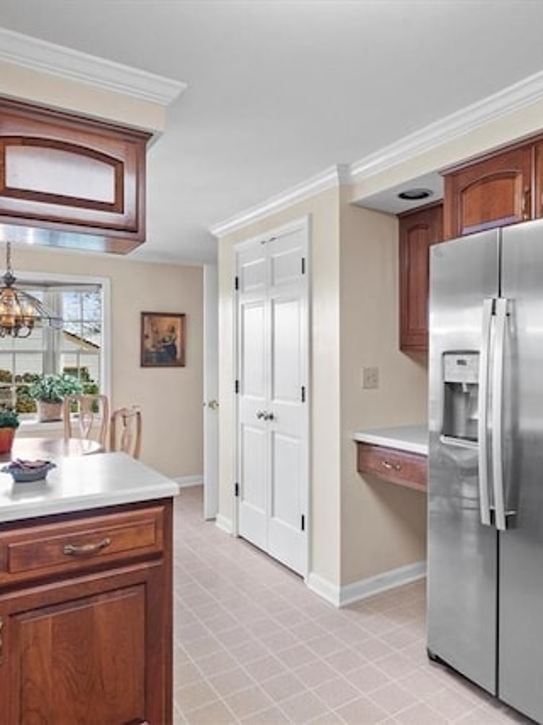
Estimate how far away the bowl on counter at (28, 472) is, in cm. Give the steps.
Edges: (2, 467), (53, 469)
True span ≈ 17.3 cm
Span in pixels = √((53 - 2)² + (469 - 467)²) = 51 px
Focal length ≈ 540 px
Depth = focal length × true span / span in pixels = 540 × 17.3 / 51 = 183.2 cm
